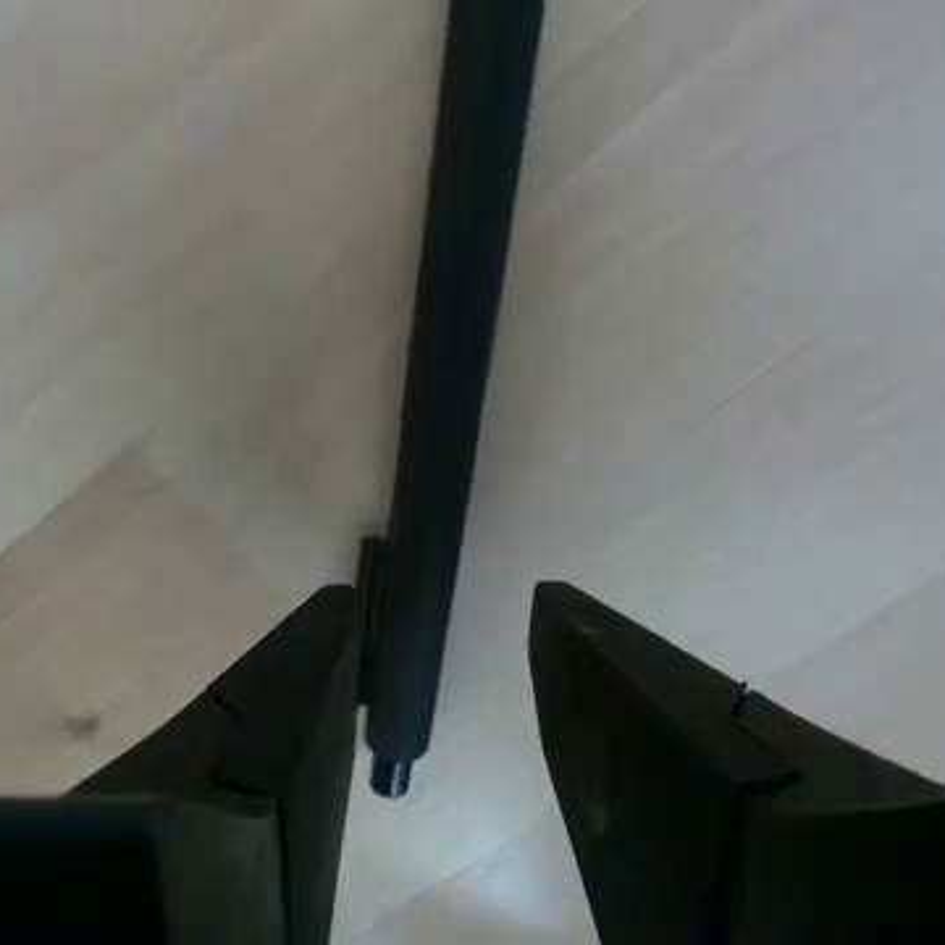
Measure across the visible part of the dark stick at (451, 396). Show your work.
Actual size ≈ 1.0 cm
Endpoints: (406, 391), (482, 401)
Size in the image = √((482 − 406)² + (401 − 391)²) = 77 px
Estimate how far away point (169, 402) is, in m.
0.113
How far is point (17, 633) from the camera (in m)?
0.128
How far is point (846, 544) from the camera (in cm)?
13.0
